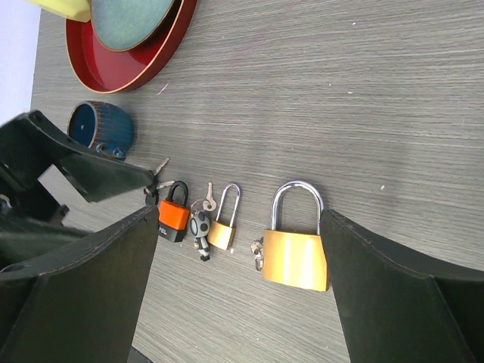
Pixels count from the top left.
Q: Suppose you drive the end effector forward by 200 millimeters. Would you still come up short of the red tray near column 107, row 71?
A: yes
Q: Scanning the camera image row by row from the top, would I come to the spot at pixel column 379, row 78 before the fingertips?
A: yes
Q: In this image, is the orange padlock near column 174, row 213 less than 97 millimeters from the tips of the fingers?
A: no
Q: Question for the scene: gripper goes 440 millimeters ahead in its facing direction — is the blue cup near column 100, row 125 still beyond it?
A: no
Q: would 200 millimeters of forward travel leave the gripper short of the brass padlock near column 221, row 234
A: no
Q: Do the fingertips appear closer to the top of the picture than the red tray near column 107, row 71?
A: no
